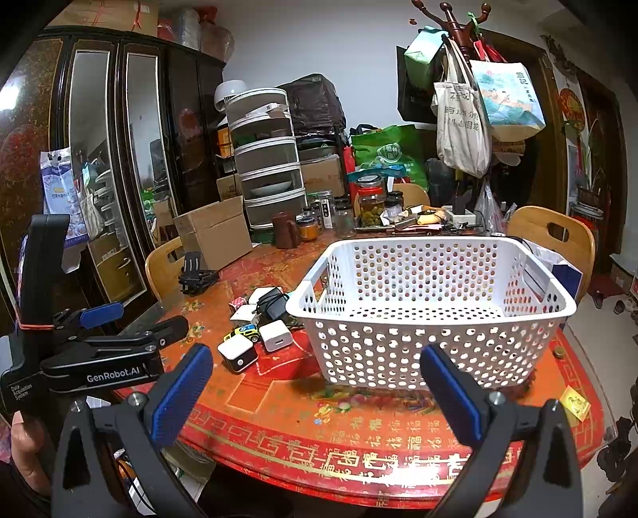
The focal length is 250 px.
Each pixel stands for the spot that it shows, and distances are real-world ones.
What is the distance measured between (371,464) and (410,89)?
128.1 cm

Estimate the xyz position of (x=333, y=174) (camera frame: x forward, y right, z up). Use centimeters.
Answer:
(120.6, 9.6, 51.5)

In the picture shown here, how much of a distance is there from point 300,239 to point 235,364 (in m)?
0.57

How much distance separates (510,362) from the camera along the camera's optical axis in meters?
0.19

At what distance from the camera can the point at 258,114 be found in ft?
2.35

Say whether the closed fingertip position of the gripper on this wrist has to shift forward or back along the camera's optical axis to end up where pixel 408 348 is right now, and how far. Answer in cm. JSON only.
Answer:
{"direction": "forward", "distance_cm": 8.7}

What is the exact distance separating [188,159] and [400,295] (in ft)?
4.48

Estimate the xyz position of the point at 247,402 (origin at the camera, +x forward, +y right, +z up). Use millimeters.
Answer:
(289, -91, -173)

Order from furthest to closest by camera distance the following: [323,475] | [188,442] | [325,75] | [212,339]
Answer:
[325,75] > [212,339] > [188,442] > [323,475]

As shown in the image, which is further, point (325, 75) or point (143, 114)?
point (325, 75)

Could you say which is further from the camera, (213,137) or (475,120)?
(213,137)

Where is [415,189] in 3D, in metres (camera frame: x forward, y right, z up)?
(1.147, 0.524, 0.435)

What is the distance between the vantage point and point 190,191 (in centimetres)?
121.2

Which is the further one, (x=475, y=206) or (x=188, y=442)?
(x=475, y=206)

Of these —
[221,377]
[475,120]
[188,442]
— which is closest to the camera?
[188,442]

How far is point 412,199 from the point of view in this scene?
1.16m

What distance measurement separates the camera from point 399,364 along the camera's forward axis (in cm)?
22.9

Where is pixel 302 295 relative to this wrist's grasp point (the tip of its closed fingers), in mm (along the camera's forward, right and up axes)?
(135, -14, 13)

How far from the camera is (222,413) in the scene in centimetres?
27.3

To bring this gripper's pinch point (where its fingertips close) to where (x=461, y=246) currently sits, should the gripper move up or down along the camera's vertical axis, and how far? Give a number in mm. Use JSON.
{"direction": "up", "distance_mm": 82}

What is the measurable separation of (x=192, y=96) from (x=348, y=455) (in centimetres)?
176.2

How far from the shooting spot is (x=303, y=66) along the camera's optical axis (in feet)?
4.15

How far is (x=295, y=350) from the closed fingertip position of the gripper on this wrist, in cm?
25.9

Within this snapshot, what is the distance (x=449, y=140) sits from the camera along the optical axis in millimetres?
801

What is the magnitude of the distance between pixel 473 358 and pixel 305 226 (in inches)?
27.45

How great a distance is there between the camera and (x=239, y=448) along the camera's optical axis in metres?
0.22

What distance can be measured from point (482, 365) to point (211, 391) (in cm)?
36.0
